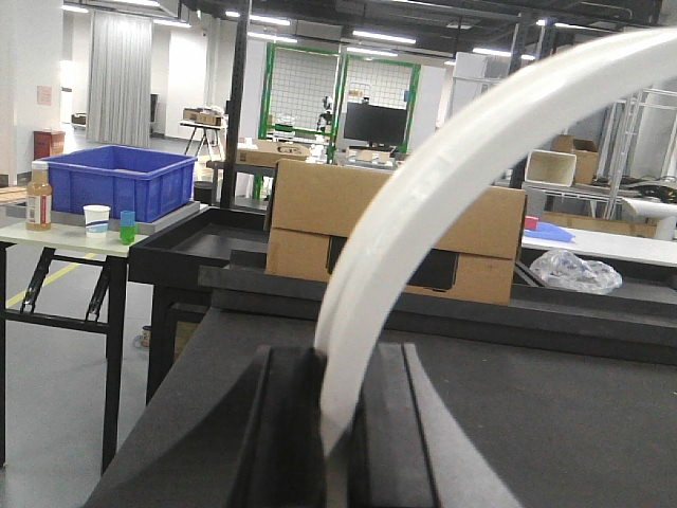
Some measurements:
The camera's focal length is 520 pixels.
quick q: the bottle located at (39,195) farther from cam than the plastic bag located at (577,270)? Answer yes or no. no
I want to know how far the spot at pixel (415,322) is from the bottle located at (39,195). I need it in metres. ~1.110 m
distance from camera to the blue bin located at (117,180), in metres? ~1.553 m
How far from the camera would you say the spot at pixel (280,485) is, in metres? ~0.077 m
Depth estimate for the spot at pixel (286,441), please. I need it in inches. ~3.2 in
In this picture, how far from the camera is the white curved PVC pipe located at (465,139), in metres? ~0.082 m
